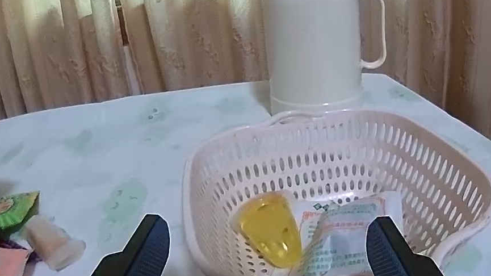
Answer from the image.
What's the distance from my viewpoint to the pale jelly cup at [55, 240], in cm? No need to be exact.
It's roughly 23cm from the lens.
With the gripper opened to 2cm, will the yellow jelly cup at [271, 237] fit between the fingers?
no
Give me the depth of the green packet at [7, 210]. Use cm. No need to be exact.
Its depth is about 28cm.
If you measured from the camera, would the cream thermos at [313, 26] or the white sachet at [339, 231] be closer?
The white sachet is closer to the camera.
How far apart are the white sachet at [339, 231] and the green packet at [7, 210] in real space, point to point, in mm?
Somewhere around 315mm.
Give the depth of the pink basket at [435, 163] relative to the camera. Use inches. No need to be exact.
Estimated at 8in.
